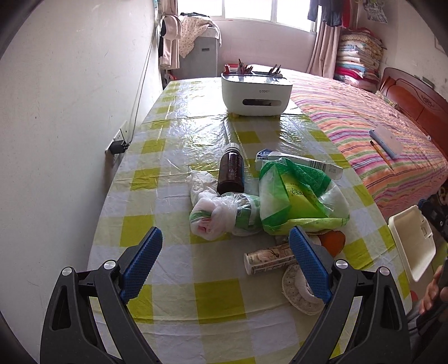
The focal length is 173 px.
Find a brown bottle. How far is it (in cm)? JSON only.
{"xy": [231, 171], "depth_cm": 27.0}
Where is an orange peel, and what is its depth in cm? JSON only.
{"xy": [332, 241], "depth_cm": 19.5}
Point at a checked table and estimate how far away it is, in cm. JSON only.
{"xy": [174, 283], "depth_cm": 18.8}
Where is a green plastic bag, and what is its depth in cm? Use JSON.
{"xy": [297, 199], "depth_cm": 19.7}
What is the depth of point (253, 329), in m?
0.149
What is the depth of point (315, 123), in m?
0.492
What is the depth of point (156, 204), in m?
0.272
